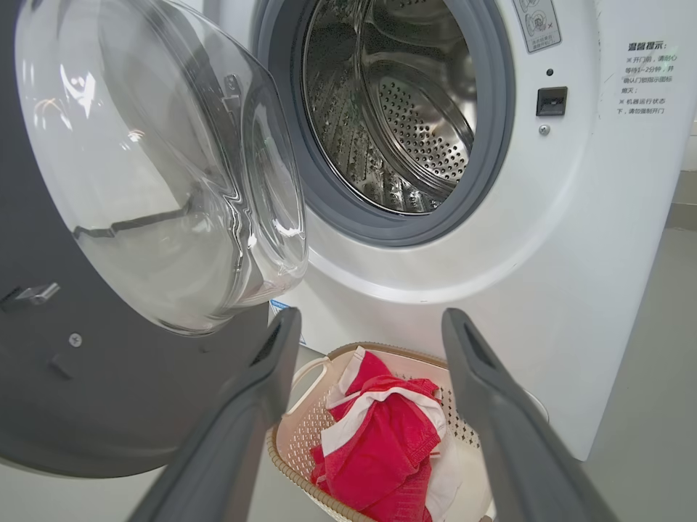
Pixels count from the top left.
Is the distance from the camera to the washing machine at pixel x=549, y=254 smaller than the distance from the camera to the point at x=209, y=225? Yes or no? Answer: No.
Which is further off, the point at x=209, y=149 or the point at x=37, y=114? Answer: It's the point at x=209, y=149.
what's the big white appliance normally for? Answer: It's used for washing clothes and other laundry.
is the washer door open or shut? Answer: Open
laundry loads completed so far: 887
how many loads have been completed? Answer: 887 loads
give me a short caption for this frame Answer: Gripper over a laundry basket by a washing machine
